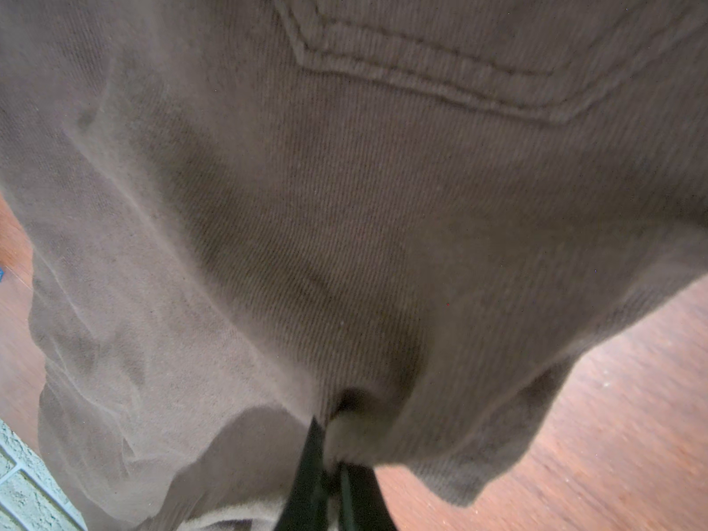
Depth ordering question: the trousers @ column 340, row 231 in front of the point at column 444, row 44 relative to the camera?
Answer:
No
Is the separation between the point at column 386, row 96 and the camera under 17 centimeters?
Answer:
Yes
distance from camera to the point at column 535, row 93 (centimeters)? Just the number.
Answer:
6.9
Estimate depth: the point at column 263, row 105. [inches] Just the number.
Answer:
3.5
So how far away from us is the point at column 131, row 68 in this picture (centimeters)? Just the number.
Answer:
10.1
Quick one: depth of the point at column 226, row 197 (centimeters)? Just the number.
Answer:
10.4
